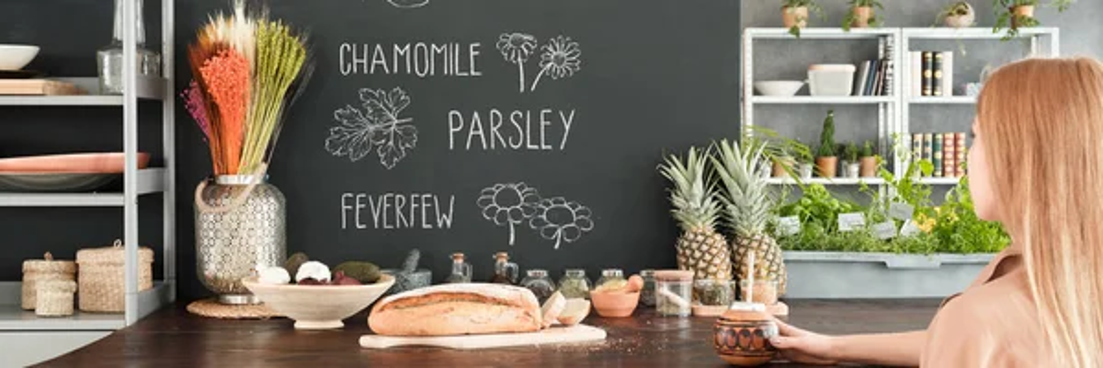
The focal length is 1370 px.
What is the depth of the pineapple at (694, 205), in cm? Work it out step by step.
Opposite edges: (689, 147), (716, 279)
True size ≈ 38.6 cm
Apparent size = √((716 - 689)² + (279 - 147)²) = 135 px
Depth = focal length × true size / apparent size = 1370 × 38.6 / 135 = 391.7 cm
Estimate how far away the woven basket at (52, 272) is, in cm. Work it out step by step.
Opposite edges: (20, 305), (75, 262)
True size ≈ 19.5 cm
Apparent size = √((75 - 20)² + (305 - 262)²) = 70 px
Depth = focal length × true size / apparent size = 1370 × 19.5 / 70 = 381.6 cm
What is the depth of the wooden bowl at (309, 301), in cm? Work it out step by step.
Opposite edges: (242, 283), (395, 279)
True size ≈ 38.1 cm
Apparent size = √((395 - 242)² + (283 - 279)²) = 153 px
Depth = focal length × true size / apparent size = 1370 × 38.1 / 153 = 341.2 cm
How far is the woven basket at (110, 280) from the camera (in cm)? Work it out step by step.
Opposite edges: (77, 276), (153, 276)
True size ≈ 21.2 cm
Apparent size = 153 - 77 = 76 px
Depth = focal length × true size / apparent size = 1370 × 21.2 / 76 = 382.2 cm
